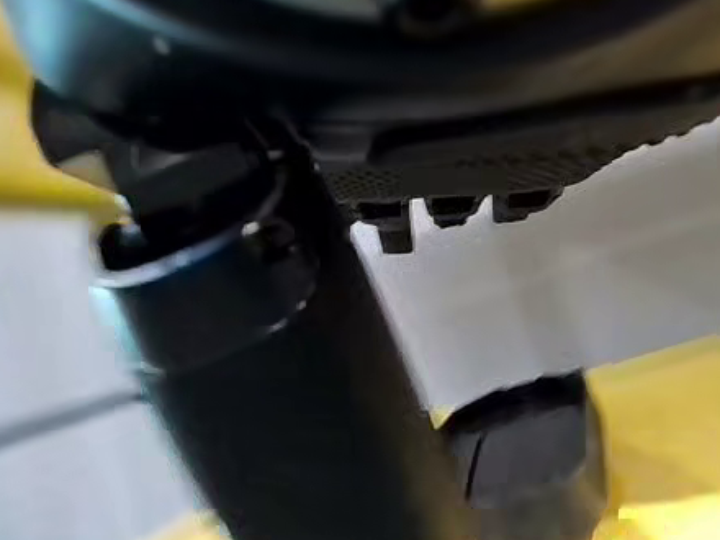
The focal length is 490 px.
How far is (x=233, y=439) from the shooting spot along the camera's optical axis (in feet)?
0.215

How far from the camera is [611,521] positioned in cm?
23.2

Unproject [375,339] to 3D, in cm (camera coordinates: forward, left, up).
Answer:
(7.1, -0.2, -1.0)

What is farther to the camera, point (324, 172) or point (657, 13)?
point (324, 172)

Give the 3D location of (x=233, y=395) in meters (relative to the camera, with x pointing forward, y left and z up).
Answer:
(0.064, 0.016, -0.016)

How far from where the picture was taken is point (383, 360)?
71mm

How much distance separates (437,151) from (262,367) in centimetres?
3.7

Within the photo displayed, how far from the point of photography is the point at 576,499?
0.223 meters

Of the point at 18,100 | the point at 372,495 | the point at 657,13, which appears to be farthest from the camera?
the point at 18,100

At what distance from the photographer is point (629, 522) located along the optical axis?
0.743ft

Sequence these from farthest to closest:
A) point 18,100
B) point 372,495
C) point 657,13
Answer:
point 18,100 > point 372,495 > point 657,13

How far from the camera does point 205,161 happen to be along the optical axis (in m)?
0.061

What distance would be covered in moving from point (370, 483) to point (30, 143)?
15.26 inches

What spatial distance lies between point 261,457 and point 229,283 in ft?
0.081

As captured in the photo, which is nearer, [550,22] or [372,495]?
[550,22]

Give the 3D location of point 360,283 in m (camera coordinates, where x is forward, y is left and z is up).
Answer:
(0.069, 0.000, -0.002)

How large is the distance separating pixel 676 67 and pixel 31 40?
7.1 centimetres

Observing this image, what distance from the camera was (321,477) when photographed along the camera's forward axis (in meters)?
0.068

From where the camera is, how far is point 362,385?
0.069m

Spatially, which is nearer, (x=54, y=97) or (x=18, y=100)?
(x=54, y=97)

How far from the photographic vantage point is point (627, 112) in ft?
0.199

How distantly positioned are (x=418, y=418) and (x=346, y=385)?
0.61 inches
